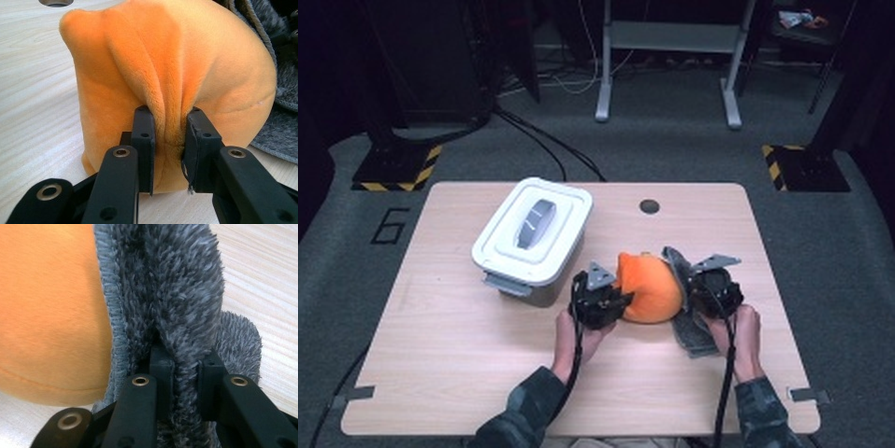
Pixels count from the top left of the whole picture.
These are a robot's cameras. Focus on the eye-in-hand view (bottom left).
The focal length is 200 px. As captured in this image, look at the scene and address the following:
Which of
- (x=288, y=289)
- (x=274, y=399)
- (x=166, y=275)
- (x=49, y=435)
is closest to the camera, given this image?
(x=49, y=435)

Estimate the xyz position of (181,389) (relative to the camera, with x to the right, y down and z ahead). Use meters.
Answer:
(0.013, 0.021, 0.080)

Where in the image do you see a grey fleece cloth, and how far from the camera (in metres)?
[182, 294], 0.075 metres

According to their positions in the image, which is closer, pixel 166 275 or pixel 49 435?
pixel 49 435

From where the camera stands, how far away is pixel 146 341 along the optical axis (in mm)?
87

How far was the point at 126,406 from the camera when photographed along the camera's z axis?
58 millimetres

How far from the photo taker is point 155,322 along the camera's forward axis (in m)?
0.084

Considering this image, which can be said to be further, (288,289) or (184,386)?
(288,289)

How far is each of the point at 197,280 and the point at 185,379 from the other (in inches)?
1.50

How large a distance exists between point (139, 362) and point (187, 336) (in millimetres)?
25

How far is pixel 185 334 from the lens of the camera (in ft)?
0.254

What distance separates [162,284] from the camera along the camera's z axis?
7.6 cm

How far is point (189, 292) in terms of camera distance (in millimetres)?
74

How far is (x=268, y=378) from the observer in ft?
0.533

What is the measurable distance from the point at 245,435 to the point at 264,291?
0.189 meters

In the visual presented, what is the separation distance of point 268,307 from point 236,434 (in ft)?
0.557

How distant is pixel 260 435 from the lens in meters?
0.045

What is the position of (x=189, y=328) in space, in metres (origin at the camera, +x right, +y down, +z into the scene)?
(0.016, -0.003, 0.077)
